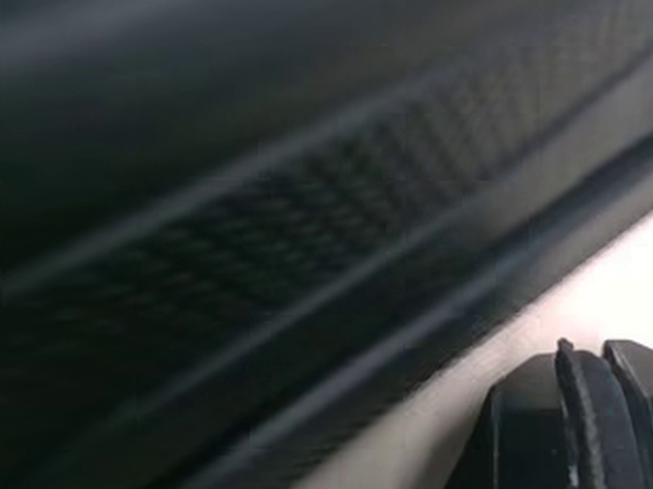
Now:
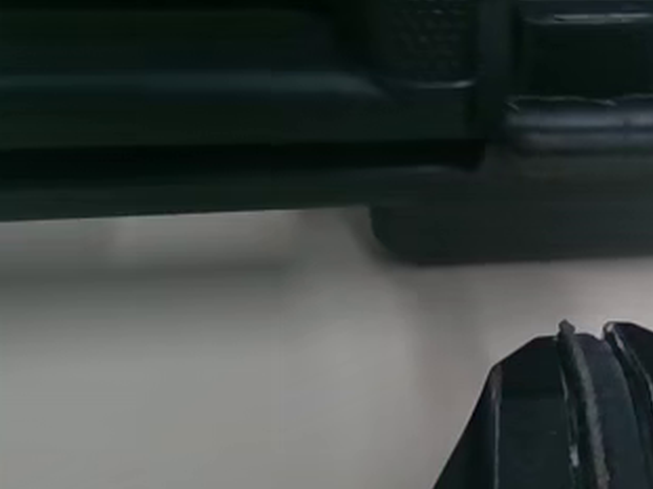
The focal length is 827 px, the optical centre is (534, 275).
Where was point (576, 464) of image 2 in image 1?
on the gripper
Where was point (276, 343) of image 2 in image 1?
out of view
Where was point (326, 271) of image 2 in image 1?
out of view
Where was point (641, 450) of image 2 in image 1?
on the gripper
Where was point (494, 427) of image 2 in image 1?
on the gripper
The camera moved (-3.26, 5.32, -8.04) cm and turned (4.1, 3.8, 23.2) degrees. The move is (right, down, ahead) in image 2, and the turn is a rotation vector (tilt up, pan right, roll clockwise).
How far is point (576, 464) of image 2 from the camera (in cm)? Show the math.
Same point in image 1: it moves with the camera, so can't triangulate
Depth by eye ≈ 6.6 cm
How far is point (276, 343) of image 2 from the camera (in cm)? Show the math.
Same point in image 1: out of view, so can't triangulate
Depth by eye ≈ 13.2 cm
